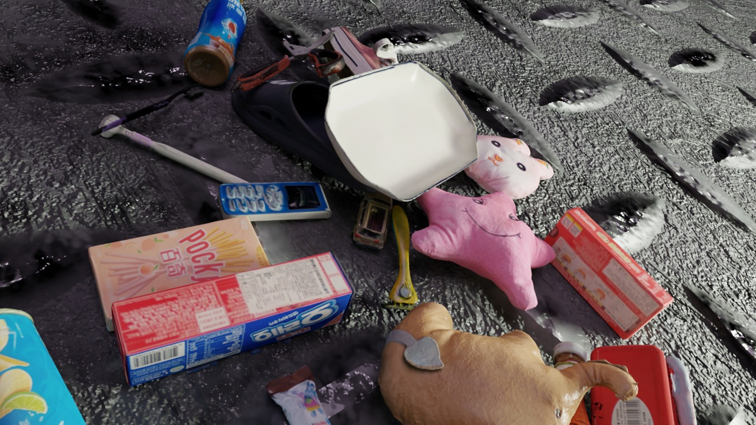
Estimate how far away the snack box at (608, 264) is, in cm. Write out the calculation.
Edge pixels: (555, 225), (649, 320)
Physical span across the line of sight ≈ 16.2 cm
Span in pixels = √((649 − 555)² + (320 − 225)²) = 134 px
Focal length ≈ 540 px
Depth = focal length × physical span ÷ span in pixels = 540 × 16.2 ÷ 134 = 65.3 cm
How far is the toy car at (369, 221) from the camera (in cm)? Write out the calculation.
Edge pixels: (380, 192), (366, 247)
Physical span across the line of sight ≈ 6.7 cm
Span in pixels = √((380 − 366)² + (247 − 192)²) = 57 px
Depth = focal length × physical span ÷ span in pixels = 540 × 6.7 ÷ 57 = 63.5 cm
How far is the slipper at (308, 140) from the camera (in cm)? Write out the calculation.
Edge pixels: (233, 108), (375, 190)
Physical span across the line of sight ≈ 21.1 cm
Span in pixels = √((375 − 233)² + (190 − 108)²) = 164 px
Depth = focal length × physical span ÷ span in pixels = 540 × 21.1 ÷ 164 = 69.5 cm
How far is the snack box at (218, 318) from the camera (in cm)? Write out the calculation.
Edge pixels: (118, 345), (345, 274)
Physical span across the line of sight ≈ 21.9 cm
Span in pixels = √((345 − 118)² + (345 − 274)²) = 238 px
Depth = focal length × physical span ÷ span in pixels = 540 × 21.9 ÷ 238 = 49.7 cm
